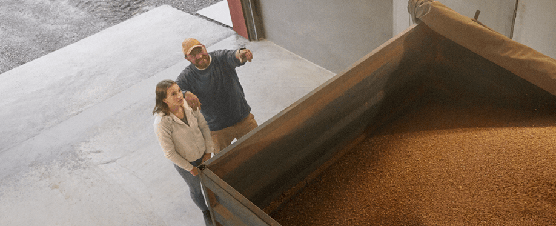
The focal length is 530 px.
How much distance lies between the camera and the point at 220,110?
3.48m

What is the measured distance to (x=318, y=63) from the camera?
5252 millimetres

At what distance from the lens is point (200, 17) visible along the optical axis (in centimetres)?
636

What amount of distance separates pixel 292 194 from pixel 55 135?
2.92 m

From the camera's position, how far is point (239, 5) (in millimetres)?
5553

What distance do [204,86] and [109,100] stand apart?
202cm

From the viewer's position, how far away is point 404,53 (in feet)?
9.44

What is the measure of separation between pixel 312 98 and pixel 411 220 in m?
0.70

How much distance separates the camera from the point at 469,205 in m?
2.26

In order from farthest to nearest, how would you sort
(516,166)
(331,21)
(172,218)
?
(331,21) > (172,218) > (516,166)

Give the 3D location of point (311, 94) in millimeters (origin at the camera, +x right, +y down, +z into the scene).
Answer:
(155, -84, 2400)

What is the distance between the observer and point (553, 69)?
2499 mm

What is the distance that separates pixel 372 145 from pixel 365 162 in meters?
0.15

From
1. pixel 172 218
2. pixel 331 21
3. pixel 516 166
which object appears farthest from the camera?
pixel 331 21

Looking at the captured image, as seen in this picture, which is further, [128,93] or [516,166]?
[128,93]

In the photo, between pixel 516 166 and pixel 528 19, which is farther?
pixel 528 19

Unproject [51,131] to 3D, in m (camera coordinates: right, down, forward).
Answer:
(-1.96, 0.16, 4.78)

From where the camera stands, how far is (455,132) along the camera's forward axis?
2704 millimetres

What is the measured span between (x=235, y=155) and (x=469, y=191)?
3.50ft

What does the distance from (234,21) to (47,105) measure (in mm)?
2021

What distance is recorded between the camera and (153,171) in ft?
13.7

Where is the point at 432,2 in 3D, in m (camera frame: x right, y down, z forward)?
(0.85, -0.61, 2.90)

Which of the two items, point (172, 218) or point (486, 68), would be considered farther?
point (172, 218)
